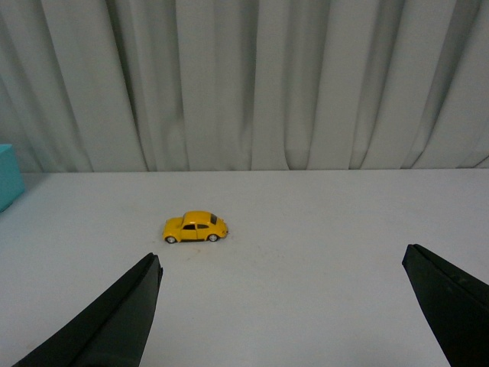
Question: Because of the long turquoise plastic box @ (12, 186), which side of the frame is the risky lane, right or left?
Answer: left

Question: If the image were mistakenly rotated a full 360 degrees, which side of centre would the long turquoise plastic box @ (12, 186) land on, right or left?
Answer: left

